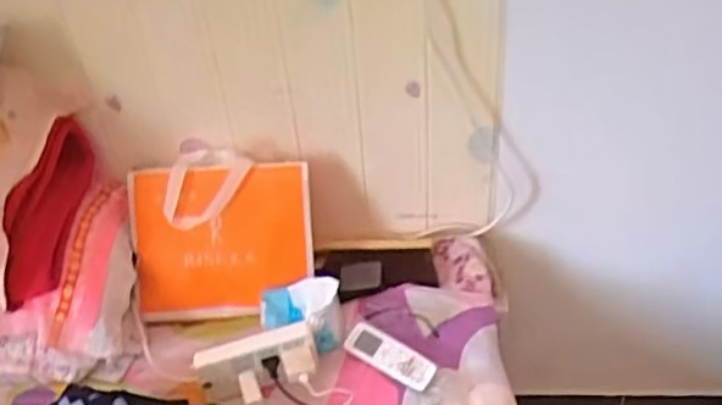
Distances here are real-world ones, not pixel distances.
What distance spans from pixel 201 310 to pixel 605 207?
0.72m

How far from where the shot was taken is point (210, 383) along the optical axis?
1110 millimetres

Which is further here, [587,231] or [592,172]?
[587,231]

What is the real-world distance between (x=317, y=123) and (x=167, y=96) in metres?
0.29

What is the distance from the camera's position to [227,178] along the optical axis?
1.22 meters

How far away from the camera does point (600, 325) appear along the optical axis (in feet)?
4.79

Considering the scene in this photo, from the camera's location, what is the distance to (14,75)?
1.17 meters

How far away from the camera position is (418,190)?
1282 mm

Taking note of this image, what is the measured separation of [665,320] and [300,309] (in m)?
0.76

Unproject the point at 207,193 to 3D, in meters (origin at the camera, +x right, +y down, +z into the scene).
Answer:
(-0.259, -0.015, 1.222)

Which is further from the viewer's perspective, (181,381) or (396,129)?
(396,129)

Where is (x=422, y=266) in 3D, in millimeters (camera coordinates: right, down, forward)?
(108, 112, 1268)

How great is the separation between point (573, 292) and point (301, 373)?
0.60 m

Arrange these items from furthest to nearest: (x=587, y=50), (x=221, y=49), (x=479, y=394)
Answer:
(x=221, y=49)
(x=479, y=394)
(x=587, y=50)

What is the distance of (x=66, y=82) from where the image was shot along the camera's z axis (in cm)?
120.1

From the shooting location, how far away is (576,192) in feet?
3.99

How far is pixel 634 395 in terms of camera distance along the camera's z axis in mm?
1537

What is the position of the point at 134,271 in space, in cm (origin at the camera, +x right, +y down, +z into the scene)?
(-38.1, 11.6, 121.8)

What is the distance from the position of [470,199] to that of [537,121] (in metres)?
0.26

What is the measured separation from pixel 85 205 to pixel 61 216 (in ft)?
0.37

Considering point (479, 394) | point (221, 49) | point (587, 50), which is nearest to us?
point (587, 50)

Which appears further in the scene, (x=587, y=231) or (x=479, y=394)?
(x=587, y=231)

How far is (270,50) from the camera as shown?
1212 mm
